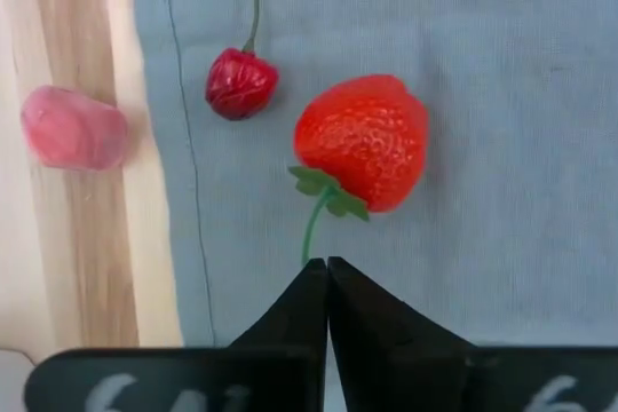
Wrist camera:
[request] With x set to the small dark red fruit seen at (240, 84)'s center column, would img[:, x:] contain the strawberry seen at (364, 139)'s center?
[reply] Yes
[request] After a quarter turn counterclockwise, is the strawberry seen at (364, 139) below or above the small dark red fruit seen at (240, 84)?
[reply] Above
